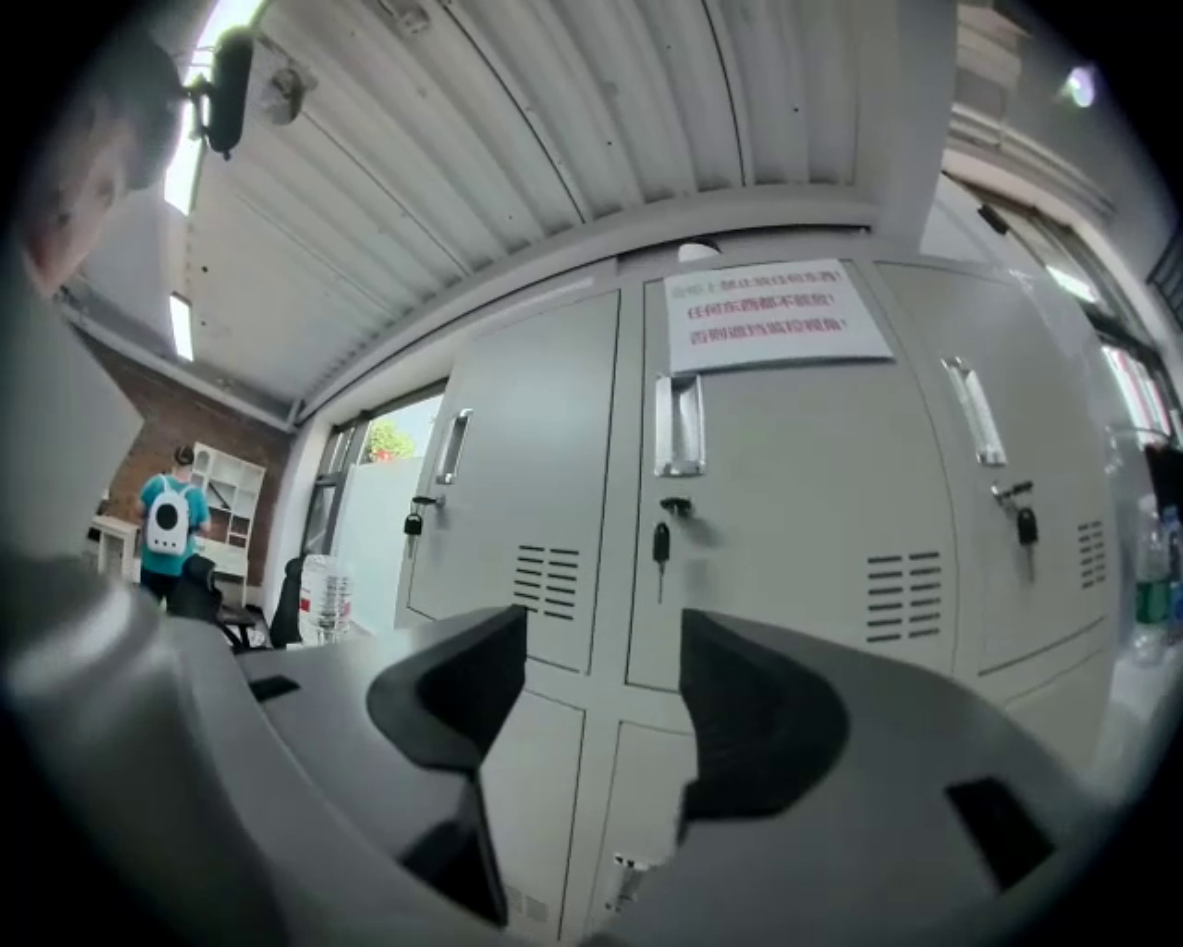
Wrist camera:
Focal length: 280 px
Q1. Which one is more distant from the lens: the locker located at column 514, row 472 or the handle located at column 679, row 448?
A1. The locker is the farther one.

Q2. narrower than 90 mm, the handle located at column 679, row 448?
A2. yes

Q3. How far are the locker located at column 514, row 472 and the handle located at column 679, row 448 from each other?
A3. Close to 172 mm.

